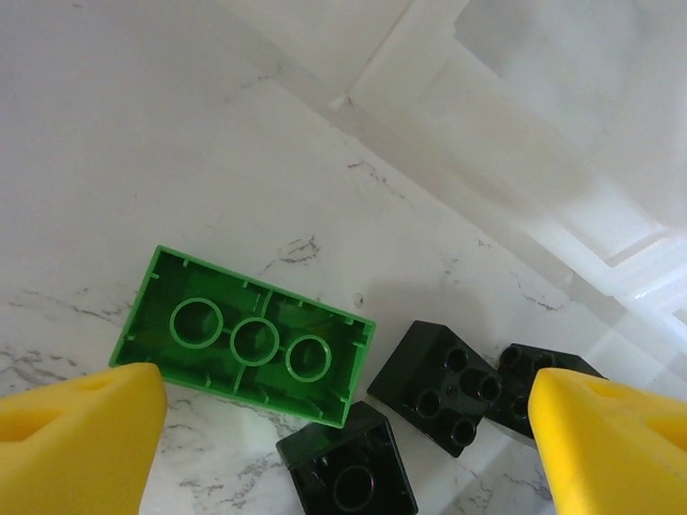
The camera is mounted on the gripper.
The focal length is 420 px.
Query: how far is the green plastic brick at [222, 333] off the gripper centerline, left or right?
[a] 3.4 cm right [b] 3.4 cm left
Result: [b] 3.4 cm left
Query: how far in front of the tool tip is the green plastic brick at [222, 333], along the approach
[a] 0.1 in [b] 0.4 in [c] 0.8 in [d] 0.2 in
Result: [c] 0.8 in
